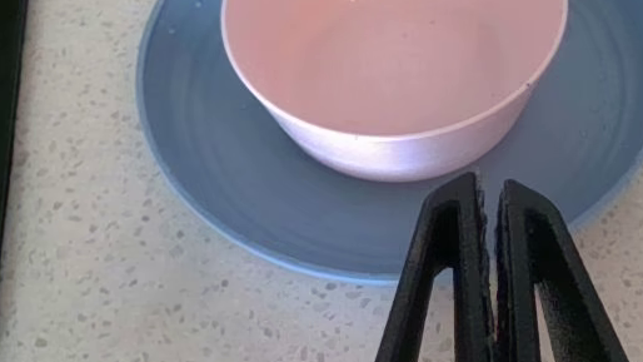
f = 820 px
From the lens, the plate located at [223, 157] is about 0.279 m away.
Of pixel [124, 85] and pixel [603, 109], the one sitting further away is pixel [124, 85].
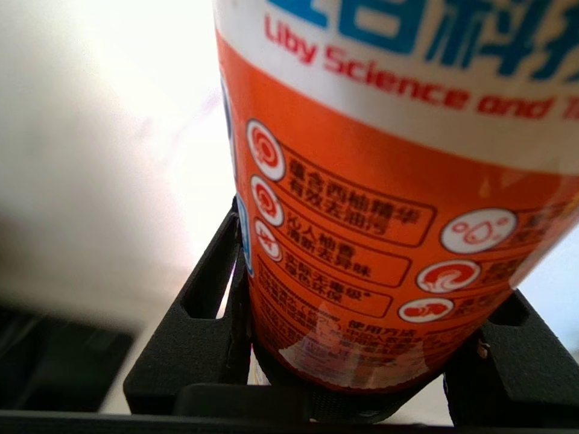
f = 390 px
From the lens, the orange-labelled detergent bottle located at [398, 211] is about 0.043 m away.
Of pixel [121, 325] and pixel [141, 90], the one sitting further away is pixel [121, 325].
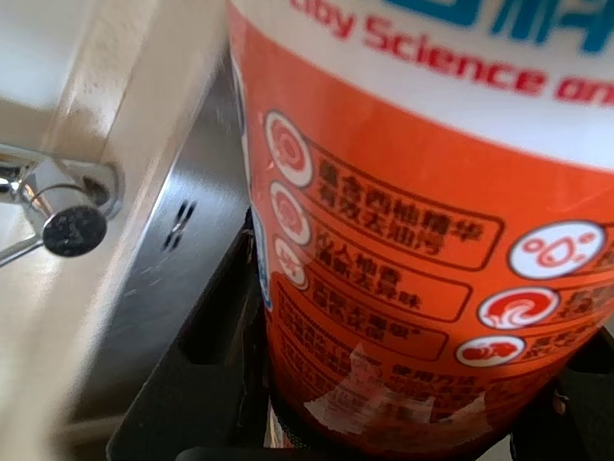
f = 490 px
From the lens, the chrome tap located at [53, 213] is about 0.357 m away.
Of pixel [438, 448] and pixel [373, 168], the one sitting further away is pixel [438, 448].
